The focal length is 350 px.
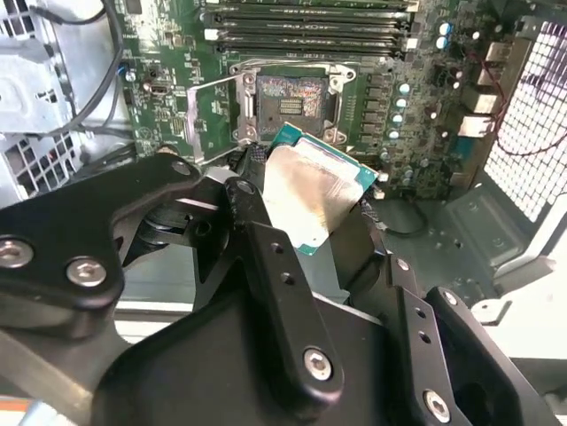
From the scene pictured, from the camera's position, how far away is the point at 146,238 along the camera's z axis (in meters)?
0.098

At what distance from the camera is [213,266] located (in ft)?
0.340

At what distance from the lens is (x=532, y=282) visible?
0.217m

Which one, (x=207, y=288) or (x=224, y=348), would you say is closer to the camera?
(x=224, y=348)

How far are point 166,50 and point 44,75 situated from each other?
9.6 centimetres

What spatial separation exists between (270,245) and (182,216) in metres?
0.031

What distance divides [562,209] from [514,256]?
0.042 m

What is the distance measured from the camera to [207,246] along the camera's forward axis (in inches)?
4.27

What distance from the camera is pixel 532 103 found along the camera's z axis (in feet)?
0.777

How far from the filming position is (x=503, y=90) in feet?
0.872

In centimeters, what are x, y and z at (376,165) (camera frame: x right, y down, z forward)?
(8.8, -4.3, 32.8)

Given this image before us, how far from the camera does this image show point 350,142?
0.321 meters

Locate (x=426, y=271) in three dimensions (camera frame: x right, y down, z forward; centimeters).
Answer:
(11.3, 4.7, 27.4)

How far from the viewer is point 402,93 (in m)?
0.294

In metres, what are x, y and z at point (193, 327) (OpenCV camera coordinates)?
(-0.016, 0.022, 0.065)

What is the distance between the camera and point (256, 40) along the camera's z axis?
0.271m

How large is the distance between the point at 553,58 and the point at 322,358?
0.259m

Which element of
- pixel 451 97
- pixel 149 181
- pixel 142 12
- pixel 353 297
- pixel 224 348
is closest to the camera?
pixel 224 348

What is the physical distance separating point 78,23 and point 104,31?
1.8 centimetres

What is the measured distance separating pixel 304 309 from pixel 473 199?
262 millimetres

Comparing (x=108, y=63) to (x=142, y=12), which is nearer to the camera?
(x=142, y=12)

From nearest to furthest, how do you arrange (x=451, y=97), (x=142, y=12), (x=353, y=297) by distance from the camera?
(x=353, y=297), (x=142, y=12), (x=451, y=97)

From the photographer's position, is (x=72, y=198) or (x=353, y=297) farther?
(x=353, y=297)
